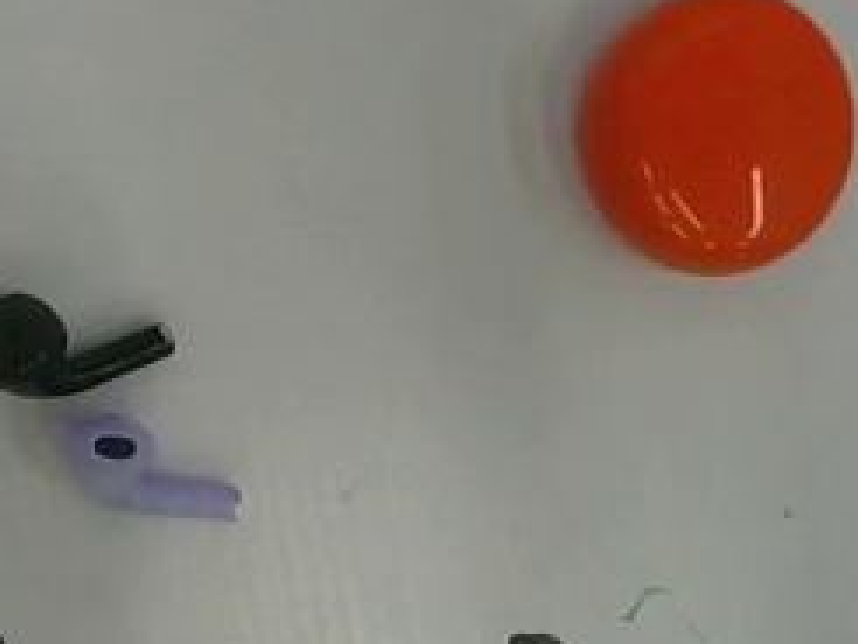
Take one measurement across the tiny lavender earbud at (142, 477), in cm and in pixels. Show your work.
Actual size ≈ 2.7 cm
Edge pixels: (68, 428), (202, 517)
Size in the image = √((202 − 68)² + (517 − 428)²) = 161 px
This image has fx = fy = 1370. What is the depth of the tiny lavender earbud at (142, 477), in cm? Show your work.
Depth = focal length × actual size ÷ size in the image = 1370 × 2.7 ÷ 161 = 23.0 cm
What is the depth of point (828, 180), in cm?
23.7
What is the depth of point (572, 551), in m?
0.251
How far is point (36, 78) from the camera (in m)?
0.222
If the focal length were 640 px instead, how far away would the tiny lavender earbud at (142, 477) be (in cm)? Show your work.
Depth = focal length × actual size ÷ size in the image = 640 × 2.7 ÷ 161 = 10.7 cm
